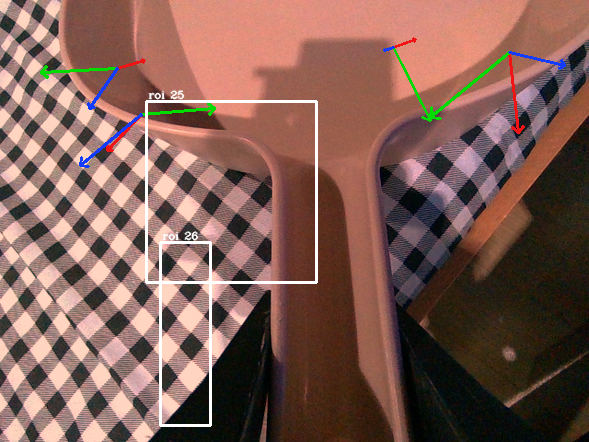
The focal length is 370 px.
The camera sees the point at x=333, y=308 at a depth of ninety-six millimetres.
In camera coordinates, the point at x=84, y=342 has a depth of one hundred ninety-four millimetres.
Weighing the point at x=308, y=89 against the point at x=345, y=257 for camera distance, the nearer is the point at x=345, y=257.
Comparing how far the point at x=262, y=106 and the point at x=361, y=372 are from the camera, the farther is the point at x=262, y=106.
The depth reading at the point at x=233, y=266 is one hundred eighty-one millimetres.
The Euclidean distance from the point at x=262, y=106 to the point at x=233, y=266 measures seventy-nine millimetres.
